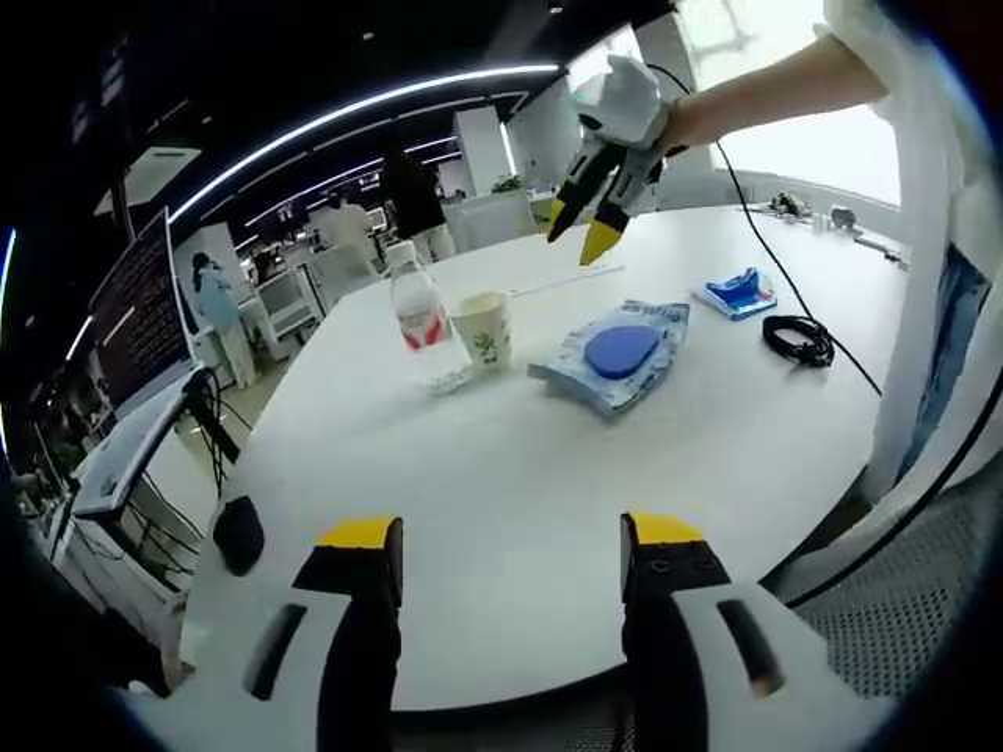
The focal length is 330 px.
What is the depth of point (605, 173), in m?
0.273
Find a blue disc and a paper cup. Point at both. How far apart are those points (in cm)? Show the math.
Blue disc: pixel (618, 351), depth ≈ 35.5 cm
Paper cup: pixel (481, 317), depth ≈ 35.9 cm
Offset across the image ≈ 15.5 cm
Depth offset = 35.9 − 35.5 = 0.4 cm
Distance = √(offset across the image² + depth offset²) = √(15.5² + 0.4²) = 15.5 cm
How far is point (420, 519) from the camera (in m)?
0.240
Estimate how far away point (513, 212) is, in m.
1.659
